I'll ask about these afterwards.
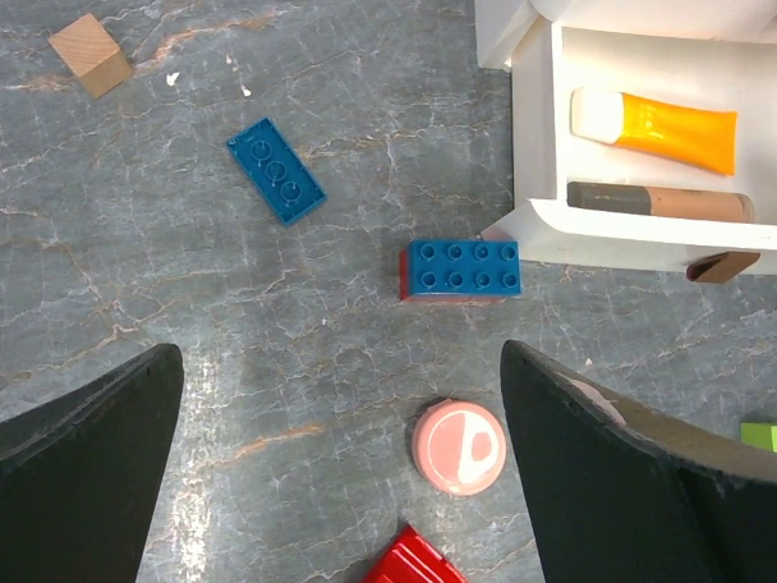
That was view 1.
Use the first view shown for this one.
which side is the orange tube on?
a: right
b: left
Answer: a
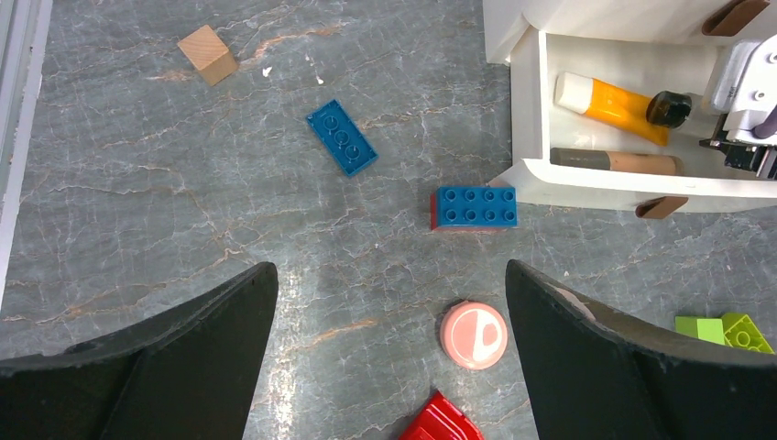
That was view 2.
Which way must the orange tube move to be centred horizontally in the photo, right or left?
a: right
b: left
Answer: b
